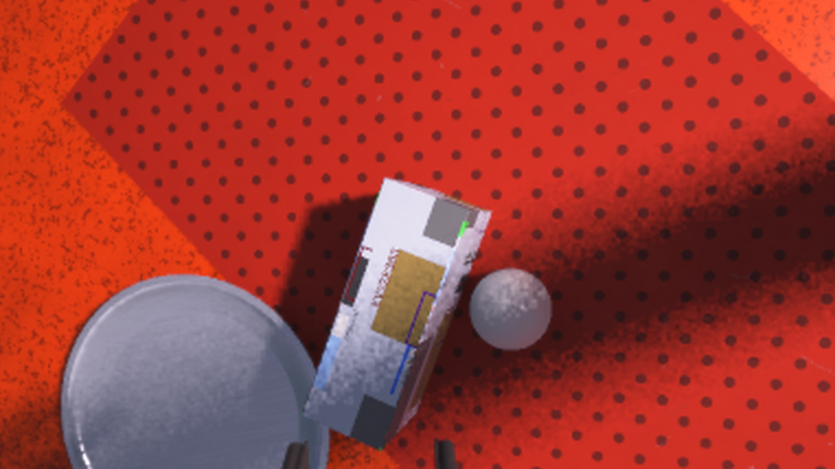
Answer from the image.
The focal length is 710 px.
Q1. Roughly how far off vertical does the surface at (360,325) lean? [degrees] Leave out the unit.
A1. 90

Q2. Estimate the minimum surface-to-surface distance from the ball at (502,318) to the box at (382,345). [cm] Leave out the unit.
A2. 0.9

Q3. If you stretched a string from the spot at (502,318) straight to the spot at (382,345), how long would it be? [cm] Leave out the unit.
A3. 6.2

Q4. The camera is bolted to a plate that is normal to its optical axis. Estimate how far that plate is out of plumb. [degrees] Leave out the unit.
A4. 76

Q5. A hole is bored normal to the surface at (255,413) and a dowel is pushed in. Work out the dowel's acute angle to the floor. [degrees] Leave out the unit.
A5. 90

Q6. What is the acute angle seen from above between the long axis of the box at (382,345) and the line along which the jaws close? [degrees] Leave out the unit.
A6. 69

